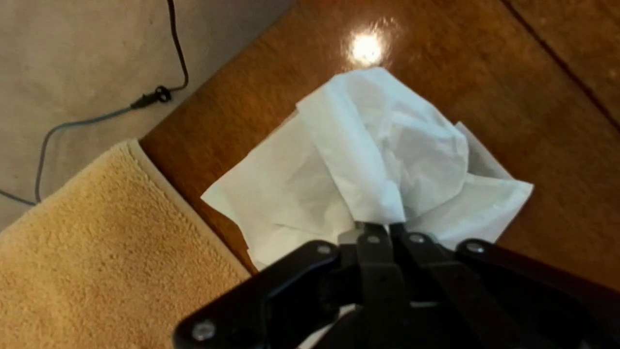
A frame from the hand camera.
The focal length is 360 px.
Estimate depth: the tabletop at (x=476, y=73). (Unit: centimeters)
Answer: Depth: 16.5 centimeters.
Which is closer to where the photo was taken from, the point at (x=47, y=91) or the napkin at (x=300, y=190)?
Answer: The napkin at (x=300, y=190) is closer.
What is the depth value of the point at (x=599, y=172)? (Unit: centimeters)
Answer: The depth is 15.3 centimeters.
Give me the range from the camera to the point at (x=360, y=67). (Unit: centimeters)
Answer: The depth is 17.6 centimeters.
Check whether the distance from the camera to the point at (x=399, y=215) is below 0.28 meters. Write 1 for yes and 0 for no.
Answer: 1
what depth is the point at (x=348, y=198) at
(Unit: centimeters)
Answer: Depth: 14.2 centimeters.
